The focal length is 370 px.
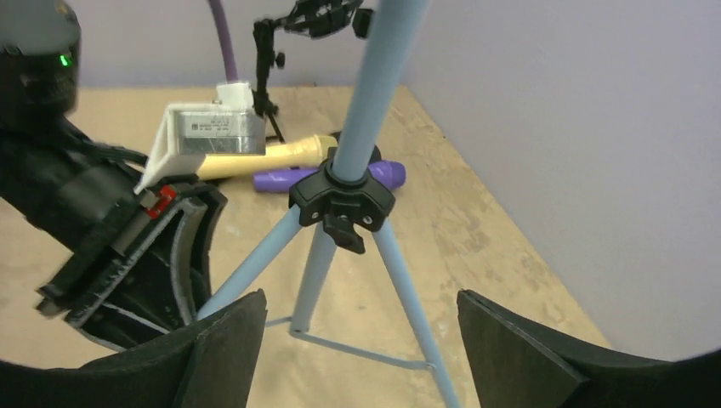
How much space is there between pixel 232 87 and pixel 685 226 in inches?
20.16

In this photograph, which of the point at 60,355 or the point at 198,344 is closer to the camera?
the point at 198,344

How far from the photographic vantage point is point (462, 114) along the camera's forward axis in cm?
71.8

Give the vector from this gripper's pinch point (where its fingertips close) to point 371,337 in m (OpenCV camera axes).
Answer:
(0.008, 0.116, 0.289)

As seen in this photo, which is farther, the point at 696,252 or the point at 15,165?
the point at 696,252

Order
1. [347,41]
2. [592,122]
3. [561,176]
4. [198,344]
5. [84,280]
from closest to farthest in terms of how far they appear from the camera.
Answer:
[198,344]
[84,280]
[592,122]
[561,176]
[347,41]

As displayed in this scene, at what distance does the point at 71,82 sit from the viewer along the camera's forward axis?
184 millimetres

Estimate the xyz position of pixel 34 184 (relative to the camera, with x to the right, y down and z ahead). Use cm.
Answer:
(-17.8, -1.3, 19.5)

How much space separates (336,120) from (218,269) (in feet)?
1.198

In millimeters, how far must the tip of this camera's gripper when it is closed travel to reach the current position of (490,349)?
56

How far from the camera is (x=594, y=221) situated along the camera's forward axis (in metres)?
0.522

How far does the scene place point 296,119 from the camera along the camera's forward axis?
65.8 centimetres

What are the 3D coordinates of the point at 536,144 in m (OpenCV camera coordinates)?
(0.270, -0.103, 0.586)

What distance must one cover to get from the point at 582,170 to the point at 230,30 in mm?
601

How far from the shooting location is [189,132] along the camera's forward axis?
0.189 metres

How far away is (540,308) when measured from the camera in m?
0.531

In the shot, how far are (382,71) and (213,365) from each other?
0.129 metres

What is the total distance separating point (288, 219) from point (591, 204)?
18.90 inches

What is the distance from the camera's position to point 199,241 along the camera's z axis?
0.239 m

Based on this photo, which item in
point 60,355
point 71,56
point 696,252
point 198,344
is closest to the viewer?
point 198,344

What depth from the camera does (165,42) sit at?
0.591 metres

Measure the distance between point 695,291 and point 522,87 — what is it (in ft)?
1.189

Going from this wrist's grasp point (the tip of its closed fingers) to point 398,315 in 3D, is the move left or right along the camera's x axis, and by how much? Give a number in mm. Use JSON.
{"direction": "right", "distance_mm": 41}

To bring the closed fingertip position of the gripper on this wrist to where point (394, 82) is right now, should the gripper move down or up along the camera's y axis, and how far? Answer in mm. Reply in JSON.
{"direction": "up", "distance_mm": 93}

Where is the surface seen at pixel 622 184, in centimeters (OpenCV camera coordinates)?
(33.8, -3.2, 48.3)

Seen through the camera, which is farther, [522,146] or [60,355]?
[522,146]

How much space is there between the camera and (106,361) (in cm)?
7.3
